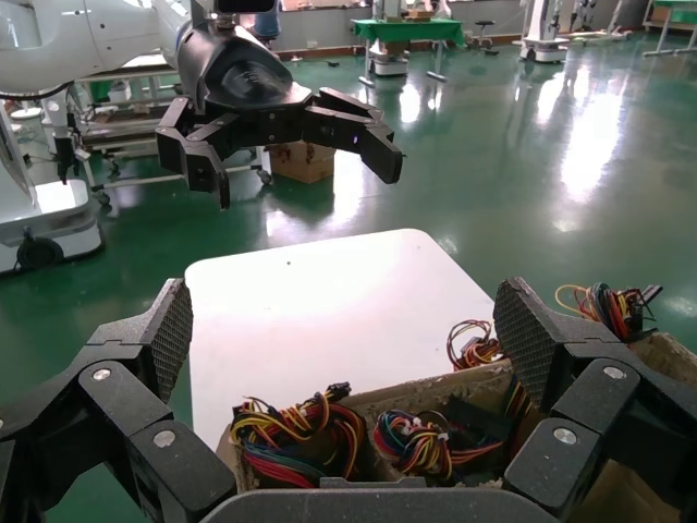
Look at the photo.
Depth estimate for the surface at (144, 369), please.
108 mm.
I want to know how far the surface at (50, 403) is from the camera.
87 mm.
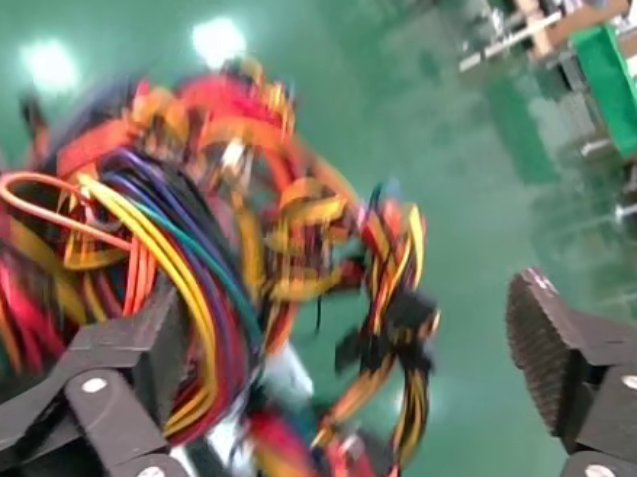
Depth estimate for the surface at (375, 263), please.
308 mm.
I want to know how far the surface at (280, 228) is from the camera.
275 mm.
